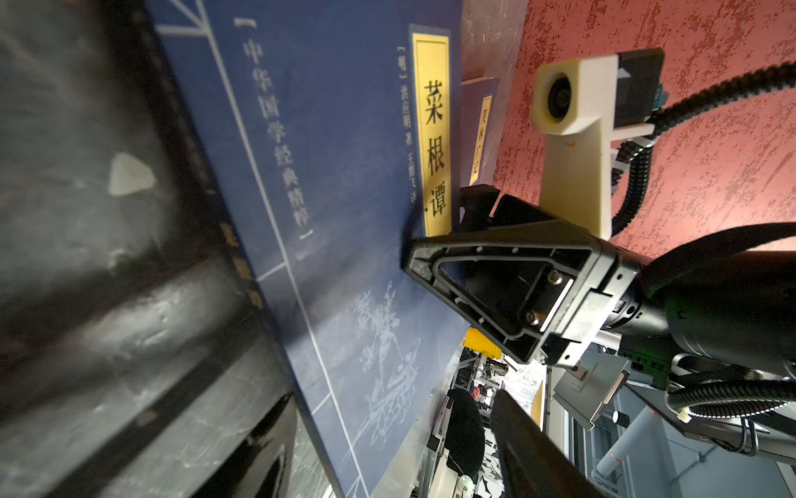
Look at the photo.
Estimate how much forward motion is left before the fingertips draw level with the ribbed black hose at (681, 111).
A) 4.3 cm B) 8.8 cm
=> B
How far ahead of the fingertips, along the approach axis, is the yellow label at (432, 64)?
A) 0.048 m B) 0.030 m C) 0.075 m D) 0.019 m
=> C
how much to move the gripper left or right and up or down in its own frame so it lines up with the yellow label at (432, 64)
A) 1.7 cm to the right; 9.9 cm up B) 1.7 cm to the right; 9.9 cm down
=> A
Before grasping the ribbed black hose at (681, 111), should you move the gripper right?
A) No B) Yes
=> B
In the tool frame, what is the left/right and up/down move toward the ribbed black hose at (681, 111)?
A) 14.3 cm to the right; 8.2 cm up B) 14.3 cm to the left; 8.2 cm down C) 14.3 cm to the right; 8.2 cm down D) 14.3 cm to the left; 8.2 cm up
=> A
